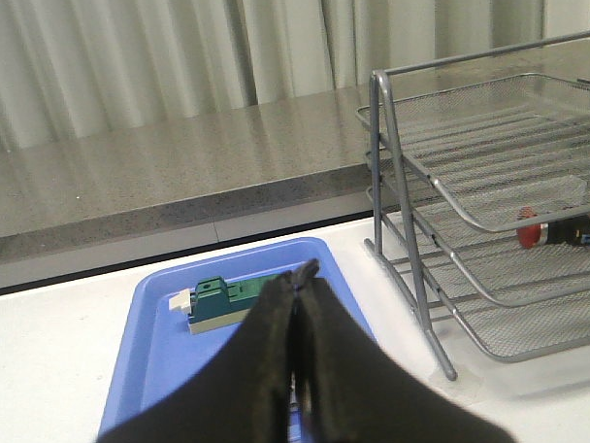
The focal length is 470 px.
Question: how far past pixel (225, 304) is pixel (341, 4), depth-wise
Answer: Pixel (341, 4) is 61.5cm farther back.

Question: Give me the range from the camera to pixel (158, 53).
Answer: Around 120.5cm.

Question: distance from pixel (309, 308) to pixel (201, 341)?
Answer: Just about 48.9cm.

Question: Camera distance of pixel (302, 17)?
Answer: 117.6cm from the camera.

Question: Of pixel (574, 291) and pixel (201, 341), which sits deeper in the scene?
Answer: Pixel (201, 341), I'd say.

Question: What's the camera's distance to pixel (309, 308)?
Answer: It's about 9.6cm away.

Question: If you stretched a string from pixel (574, 291) straight to pixel (341, 4), how long would it be?
Answer: I'd say 101.3cm.

